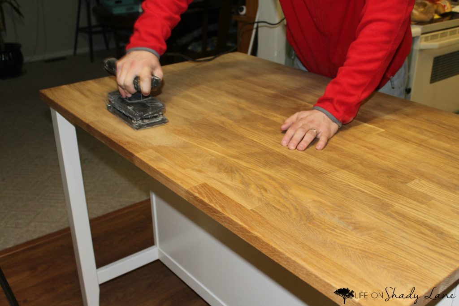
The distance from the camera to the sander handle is 1.85 m.
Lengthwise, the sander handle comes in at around 0.16 m.
